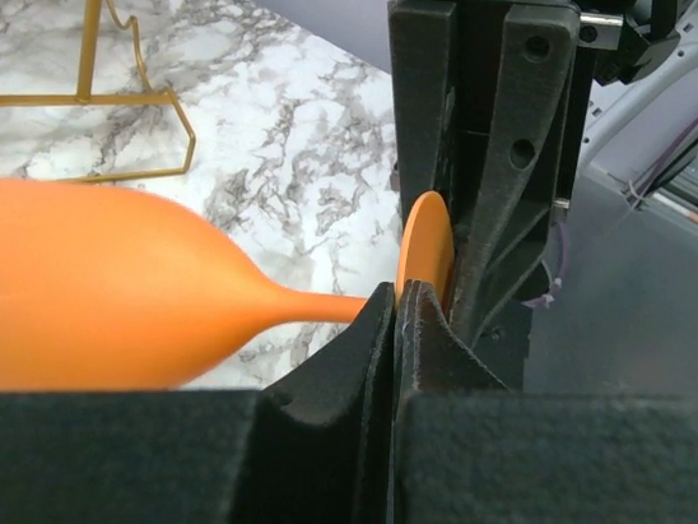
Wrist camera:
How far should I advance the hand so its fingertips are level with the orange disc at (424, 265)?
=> 1.4 cm
